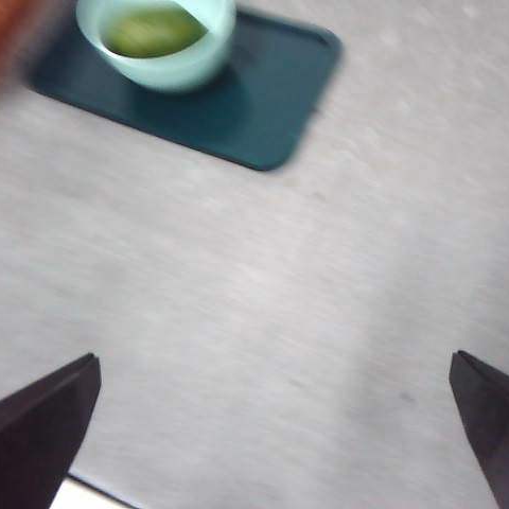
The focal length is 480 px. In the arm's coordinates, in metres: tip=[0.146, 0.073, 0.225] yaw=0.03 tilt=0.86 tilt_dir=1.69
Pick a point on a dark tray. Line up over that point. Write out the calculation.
Dark tray: at (246, 119)
Where the gripper would land: (304, 450)
Error right in the picture ≈ -0.045 m
Error up in the picture ≈ 0.268 m
Picture right, in the arm's axes = (cos(yaw), sin(yaw)) = (cos(0.03), sin(0.03)) = (1.000, 0.030)
Picture up, in the arm's axes = (-sin(yaw), cos(yaw)) = (-0.030, 1.000)
Move = error right × picture right + error up × picture up = -0.045 × (1.000, 0.030) + 0.268 × (-0.030, 1.000) = (-0.053, 0.267) m
New position = tip + move = (0.146, 0.073) + (-0.053, 0.267) = (0.093, 0.340) m
Distance to move = √((-0.053)² + 0.267²) = 0.272 m
Lined up already (within 0.02 m)? 0.272 ≥ 0.02, so no
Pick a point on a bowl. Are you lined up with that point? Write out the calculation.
Bowl: at (182, 71)
Where the gripper would land: (304, 450)
Error right in the picture ≈ -0.093 m
Error up in the picture ≈ 0.287 m
Picture right, in the arm's axes = (cos(yaw), sin(yaw)) = (cos(0.03), sin(0.03)) = (1.000, 0.030)
Picture up, in the arm's axes = (-sin(yaw), cos(yaw)) = (-0.030, 1.000)
Move = error right × picture right + error up × picture up = -0.093 × (1.000, 0.030) + 0.287 × (-0.030, 1.000) = (-0.102, 0.284) m
New position = tip + move = (0.146, 0.073) + (-0.102, 0.284) = (0.044, 0.357) m
Distance to move = √((-0.102)² + 0.284²) = 0.302 m
Lined up (within 0.02 m)? 0.302 ≥ 0.02, so no
